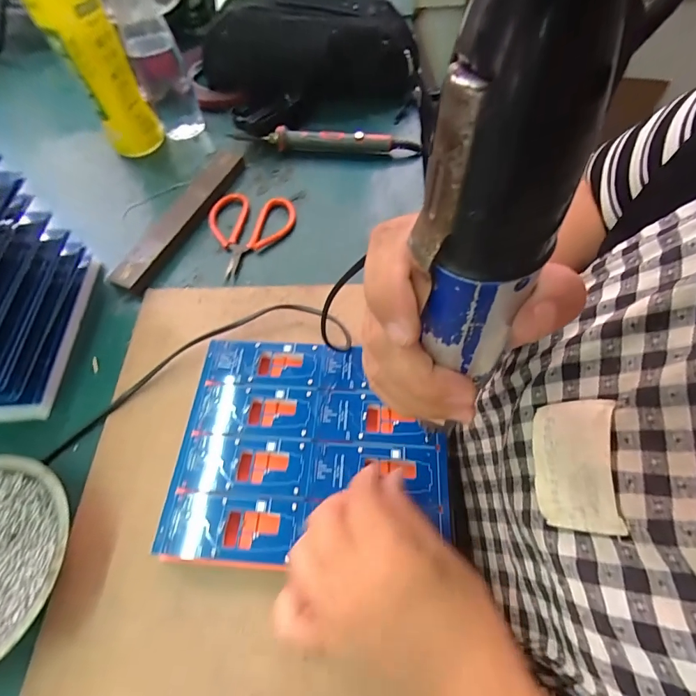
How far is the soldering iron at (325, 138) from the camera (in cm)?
46.8
